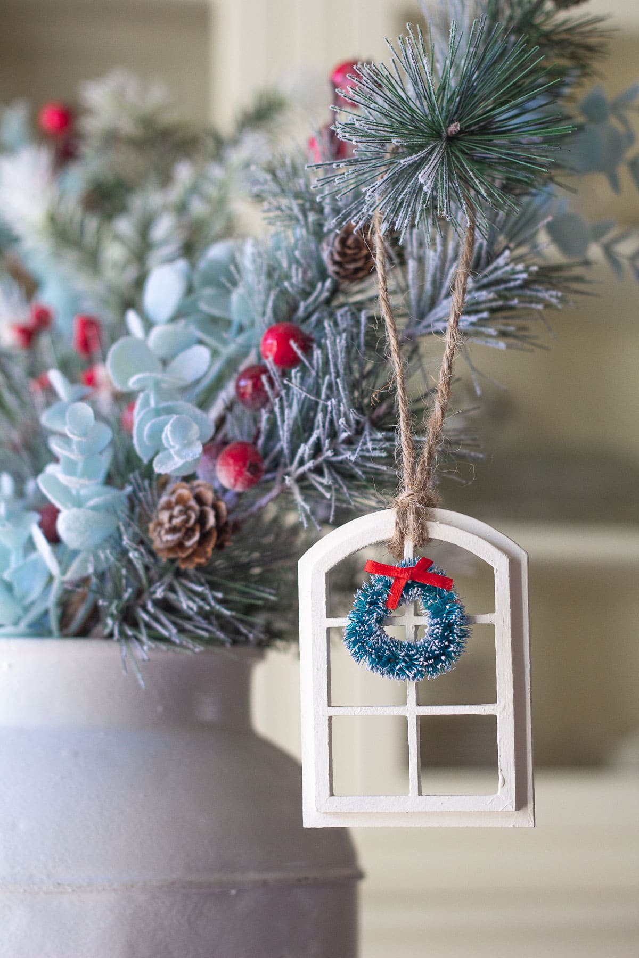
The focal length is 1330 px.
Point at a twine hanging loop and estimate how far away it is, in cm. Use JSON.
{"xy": [410, 464], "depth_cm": 43.0}
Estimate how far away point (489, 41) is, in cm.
41.9
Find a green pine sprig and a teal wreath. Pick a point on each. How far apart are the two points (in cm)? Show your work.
Green pine sprig: at (447, 131), depth ≈ 41.5 cm
Teal wreath: at (406, 651), depth ≈ 42.7 cm
Offset in the image plane ≈ 16.4 cm
Depth offset = 42.7 - 41.5 = 1.2 cm
Straight-line distance = √(offset in the image plane² + depth offset²) = √(16.4² + 1.2²) = 16.4 cm
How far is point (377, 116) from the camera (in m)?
0.421
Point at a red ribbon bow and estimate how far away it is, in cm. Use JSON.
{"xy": [407, 577], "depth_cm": 42.6}
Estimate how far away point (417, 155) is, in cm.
41.6
